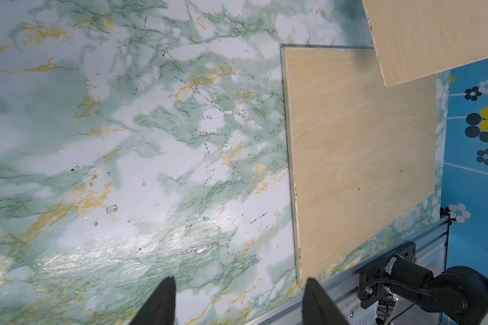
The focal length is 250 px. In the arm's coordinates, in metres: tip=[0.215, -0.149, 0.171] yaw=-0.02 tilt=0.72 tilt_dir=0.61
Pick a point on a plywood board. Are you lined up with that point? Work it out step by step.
Plywood board: at (360, 128)
Where the gripper would land if it went straight down: (132, 201)
Offset right in the picture ≈ 0.352 m
Offset up in the picture ≈ 0.061 m
Picture right, in the arm's axes = (cos(yaw), sin(yaw)) = (cos(-0.02), sin(-0.02)) = (1.000, -0.020)
Picture up, in the arm's axes = (-sin(yaw), cos(yaw)) = (0.020, 1.000)
Move = offset right × picture right + offset up × picture up = 0.352 × (1.000, -0.020) + 0.061 × (0.020, 1.000) = (0.353, 0.054) m
New position = tip + move = (0.215, -0.149) + (0.353, 0.054) = (0.568, -0.095) m
Length of the move = √(0.353² + 0.054²) = 0.357 m
Lined up (within 0.02 m)? 0.357 ≥ 0.02, so no
